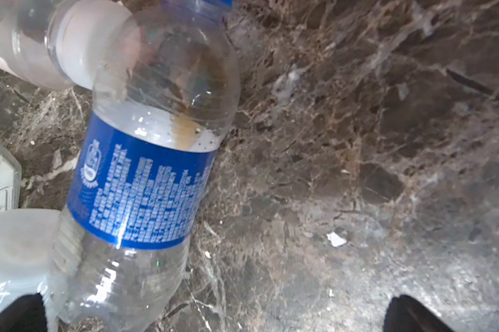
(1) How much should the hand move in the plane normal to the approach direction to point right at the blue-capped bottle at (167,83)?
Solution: Left 15 mm / up 39 mm.
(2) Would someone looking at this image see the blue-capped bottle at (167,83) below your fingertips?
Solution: No.
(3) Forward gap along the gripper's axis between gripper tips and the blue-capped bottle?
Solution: 60 mm.
